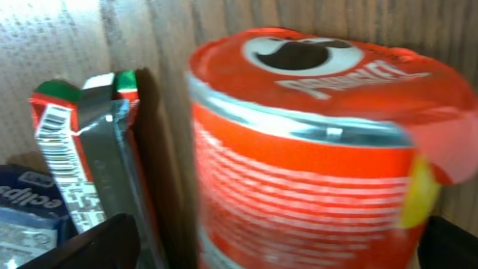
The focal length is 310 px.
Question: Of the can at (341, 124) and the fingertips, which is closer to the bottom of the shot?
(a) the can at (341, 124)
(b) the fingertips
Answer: b

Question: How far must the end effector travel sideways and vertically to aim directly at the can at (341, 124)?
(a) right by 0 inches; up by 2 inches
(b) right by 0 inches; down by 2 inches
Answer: a

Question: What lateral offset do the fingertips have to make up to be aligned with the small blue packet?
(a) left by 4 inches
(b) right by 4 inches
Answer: a

